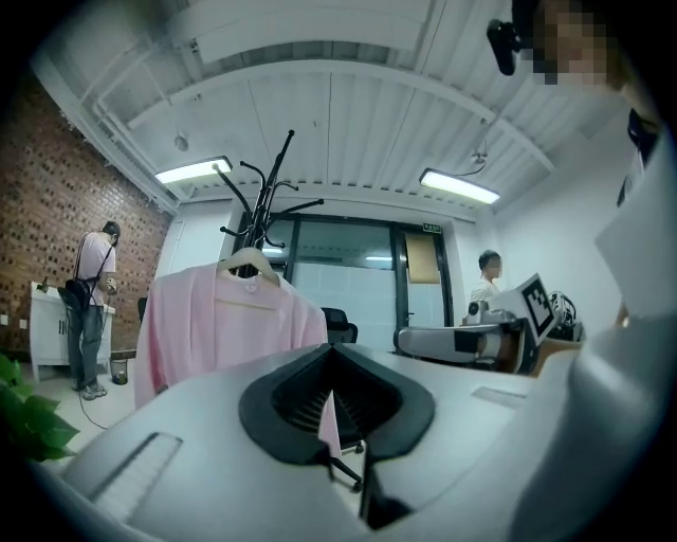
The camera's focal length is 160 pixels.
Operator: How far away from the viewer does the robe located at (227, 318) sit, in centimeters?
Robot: 32.2 centimeters.
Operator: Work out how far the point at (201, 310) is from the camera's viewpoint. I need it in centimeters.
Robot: 28.5 centimeters.
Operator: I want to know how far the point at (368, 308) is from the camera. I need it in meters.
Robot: 2.186 meters.
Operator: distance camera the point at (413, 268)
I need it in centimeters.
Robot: 233.5 centimeters.
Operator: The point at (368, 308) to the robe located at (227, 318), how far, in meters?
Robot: 2.045 meters.
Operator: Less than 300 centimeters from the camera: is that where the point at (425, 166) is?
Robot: Yes.
